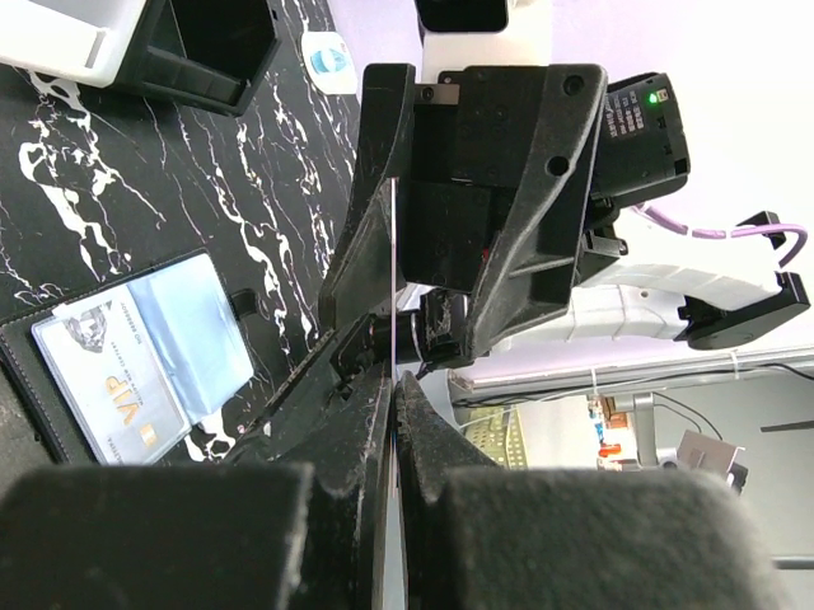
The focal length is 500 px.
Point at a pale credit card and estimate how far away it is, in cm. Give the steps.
Location: (97, 348)
Edge pixels: (68, 402), (160, 360)
Apparent size = √((160 - 68)² + (402 - 360)²) = 101 px
True size ≈ 5.6 cm
Depth = focal length · true size / apparent size = 500 · 5.6 / 101 = 27.7 cm
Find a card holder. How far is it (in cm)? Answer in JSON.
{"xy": [41, 393], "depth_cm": 22.8}
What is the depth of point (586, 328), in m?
0.50
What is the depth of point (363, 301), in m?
0.20
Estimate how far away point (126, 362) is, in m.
0.27
